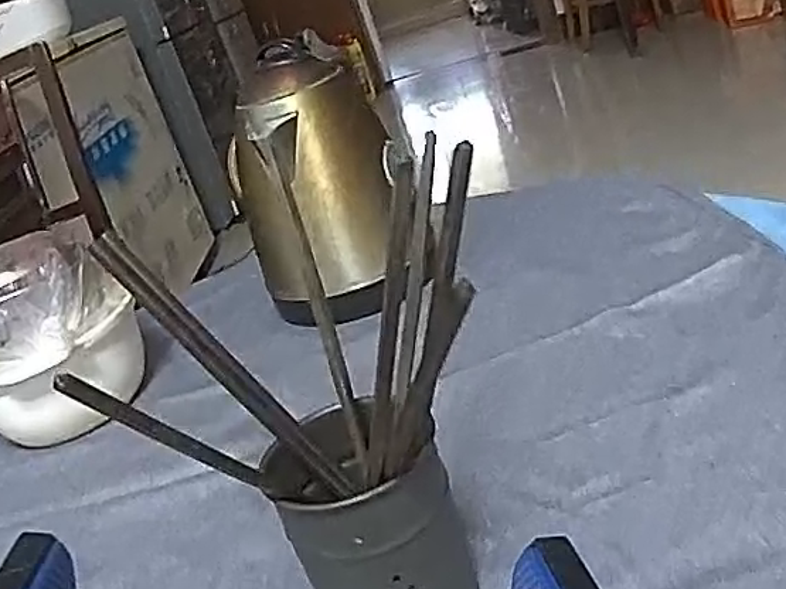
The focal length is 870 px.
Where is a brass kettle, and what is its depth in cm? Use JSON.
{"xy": [298, 87], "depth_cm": 69.2}
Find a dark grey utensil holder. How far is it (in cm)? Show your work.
Location: (384, 554)
Opposite edges: (300, 563), (458, 513)
Apparent span = sqrt((458 - 300)^2 + (563 - 513)^2) = 166 px
Physical span: about 7.3 cm
Depth = focal length * physical span / apparent span = 870 * 7.3 / 166 = 38.3 cm
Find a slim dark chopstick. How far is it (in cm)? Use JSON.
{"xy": [132, 272], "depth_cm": 39.9}
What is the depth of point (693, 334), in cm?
52.2
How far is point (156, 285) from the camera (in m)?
0.403
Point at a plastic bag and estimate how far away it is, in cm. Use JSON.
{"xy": [30, 298], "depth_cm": 67.2}
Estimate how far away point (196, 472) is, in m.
0.599
